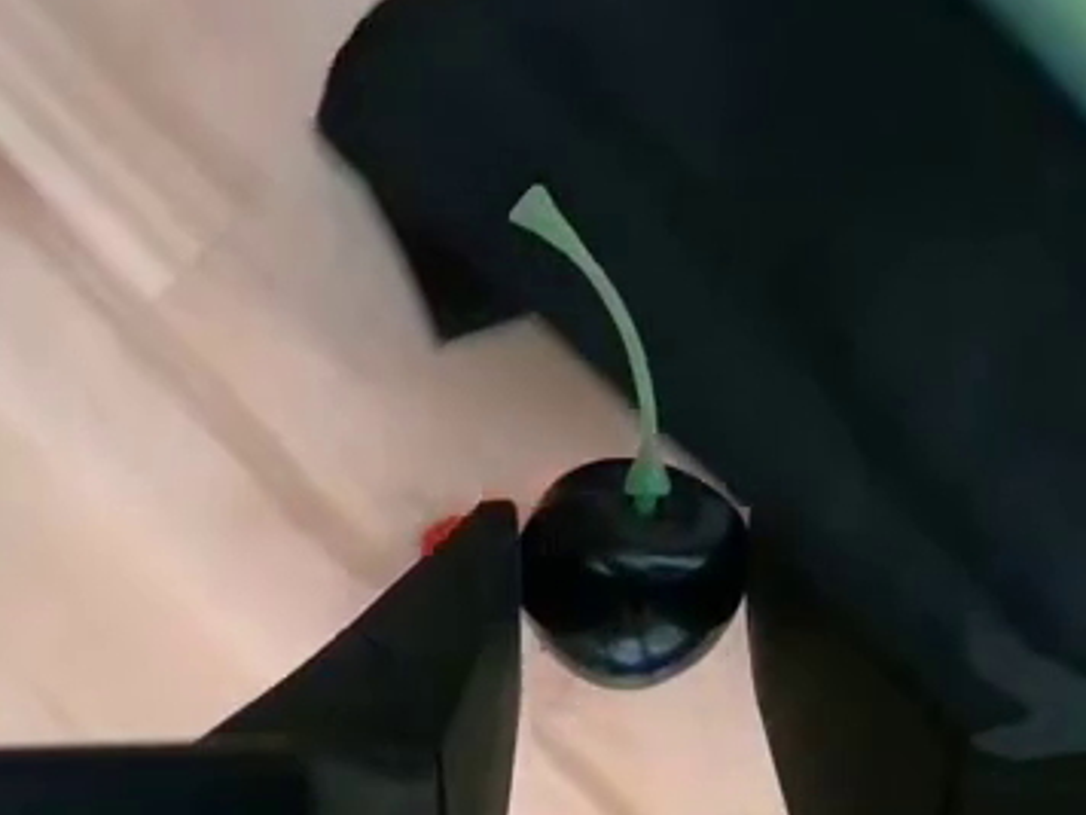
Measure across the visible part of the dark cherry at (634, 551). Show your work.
Physical size: about 2.3 cm
Edge pixels: (634, 459), (634, 688)
Size in pixels = 688 - 459 = 229 px
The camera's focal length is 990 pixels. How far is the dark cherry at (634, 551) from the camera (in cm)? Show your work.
Distance = focal length * physical size / size in pixels = 990 * 2.3 / 229 = 9.9 cm
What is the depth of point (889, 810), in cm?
6.8
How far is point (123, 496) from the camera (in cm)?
23.3
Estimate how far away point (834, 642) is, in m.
0.077
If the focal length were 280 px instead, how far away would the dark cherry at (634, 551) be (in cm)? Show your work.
Distance = focal length * physical size / size in pixels = 280 * 2.3 / 229 = 2.8 cm
